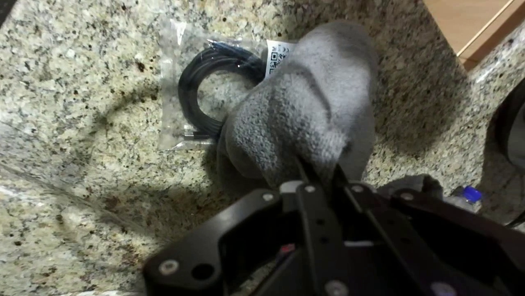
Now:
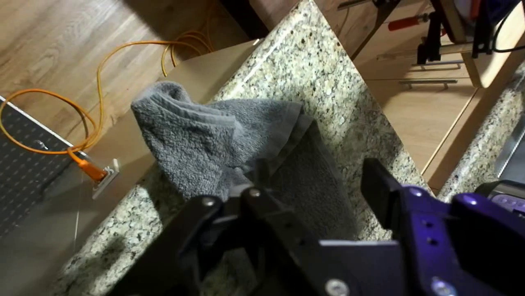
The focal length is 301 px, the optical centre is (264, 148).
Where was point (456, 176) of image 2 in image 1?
[510, 42]
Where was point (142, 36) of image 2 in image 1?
out of view
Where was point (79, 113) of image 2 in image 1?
out of view
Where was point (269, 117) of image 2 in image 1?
out of view
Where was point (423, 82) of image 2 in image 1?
out of view
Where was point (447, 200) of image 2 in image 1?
[484, 75]
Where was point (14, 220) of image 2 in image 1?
hidden
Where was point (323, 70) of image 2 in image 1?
out of view
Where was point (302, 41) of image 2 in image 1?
out of view
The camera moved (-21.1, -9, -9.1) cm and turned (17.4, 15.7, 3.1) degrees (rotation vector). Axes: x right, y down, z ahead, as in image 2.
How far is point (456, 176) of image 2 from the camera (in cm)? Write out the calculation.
Match in image 1: (510, 42)
Lens distortion: small
Corrected for the turn = (510, 42) rotated by (-17.4, -15.7, -3.1) degrees = (384, 138)
Disparity in x = 384 - 456 = -72 px
Pixels from centre = 384 - 264 = 120 px
Depth = (focal length * move right - pixels from centre * move ahead) / disparity = (301 * (-21.1) - 120 * (-9.1)) / (-72) = (-6351.1 - (-1092)) / (-72) = -5259.1 / (-72) = 73.0 cm
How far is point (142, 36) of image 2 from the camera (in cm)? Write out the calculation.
Match in image 1: out of view, so can't triangulate
Depth: about 108.9 cm
